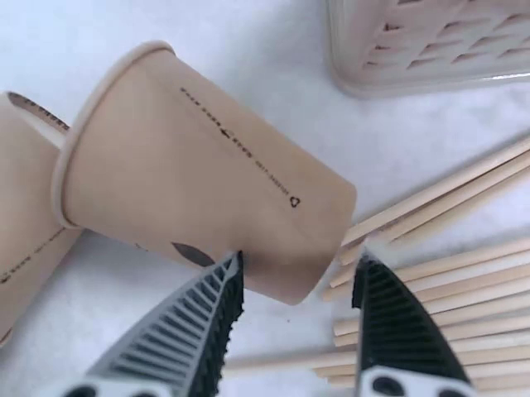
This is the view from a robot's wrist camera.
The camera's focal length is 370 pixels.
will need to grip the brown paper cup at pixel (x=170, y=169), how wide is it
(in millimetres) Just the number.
57
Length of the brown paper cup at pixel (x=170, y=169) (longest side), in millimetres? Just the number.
89
